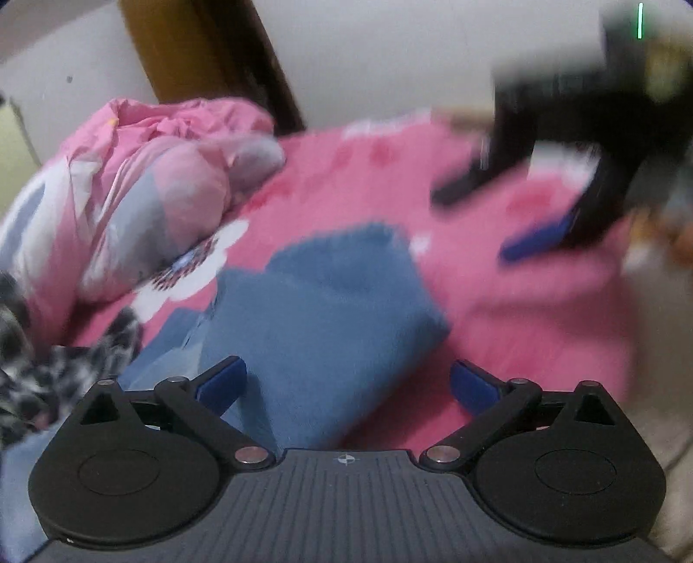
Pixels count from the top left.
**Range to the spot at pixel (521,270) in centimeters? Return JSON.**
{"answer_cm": 20.0}

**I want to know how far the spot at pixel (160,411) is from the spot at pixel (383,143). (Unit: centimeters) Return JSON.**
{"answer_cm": 59.6}

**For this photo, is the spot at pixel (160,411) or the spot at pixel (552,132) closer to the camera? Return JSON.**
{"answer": "spot at pixel (160,411)"}

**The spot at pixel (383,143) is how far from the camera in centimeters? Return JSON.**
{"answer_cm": 57.6}

